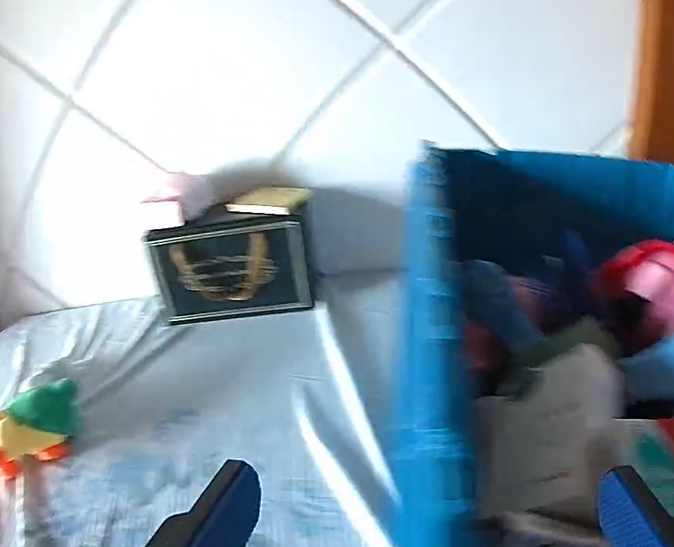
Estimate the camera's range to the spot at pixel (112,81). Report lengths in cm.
76.5cm
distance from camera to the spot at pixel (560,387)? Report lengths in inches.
10.0in
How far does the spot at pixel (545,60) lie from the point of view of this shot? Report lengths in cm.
73.0cm
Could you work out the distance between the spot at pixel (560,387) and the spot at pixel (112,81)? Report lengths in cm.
87.3cm
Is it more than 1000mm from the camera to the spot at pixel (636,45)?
no
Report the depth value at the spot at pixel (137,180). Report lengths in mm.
856mm
